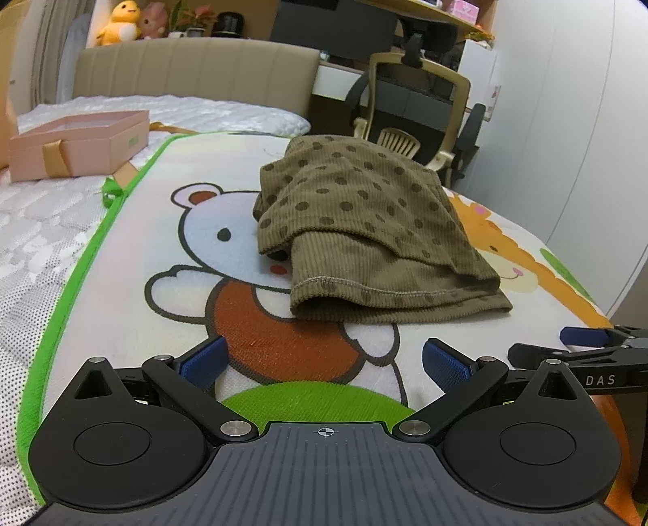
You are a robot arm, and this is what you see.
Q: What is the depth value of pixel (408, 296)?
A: approximately 173 mm
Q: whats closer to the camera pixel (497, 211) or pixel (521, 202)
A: pixel (521, 202)
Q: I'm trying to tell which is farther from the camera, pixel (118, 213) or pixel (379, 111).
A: pixel (379, 111)
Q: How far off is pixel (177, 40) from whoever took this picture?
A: approximately 1071 mm
